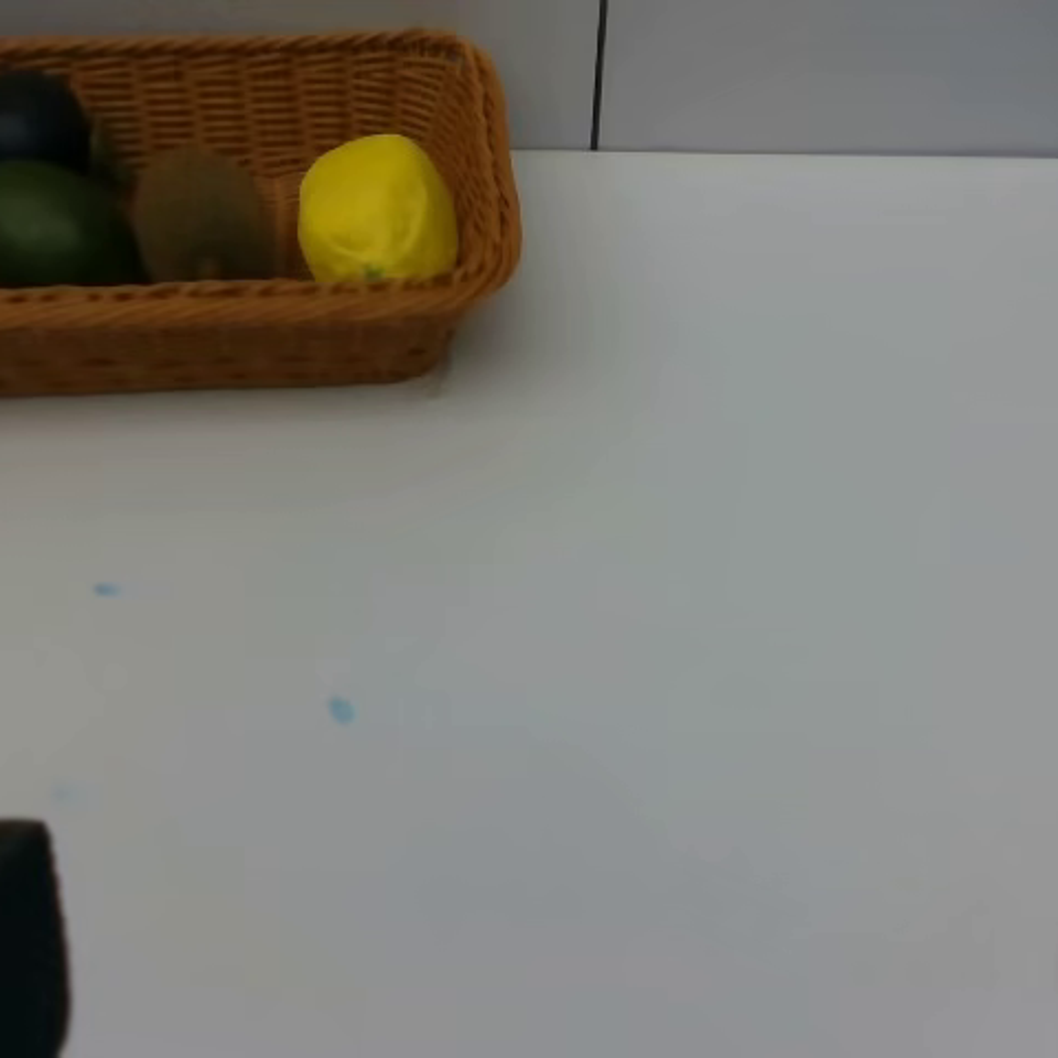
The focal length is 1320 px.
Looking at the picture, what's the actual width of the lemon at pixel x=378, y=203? Something like 55 millimetres.
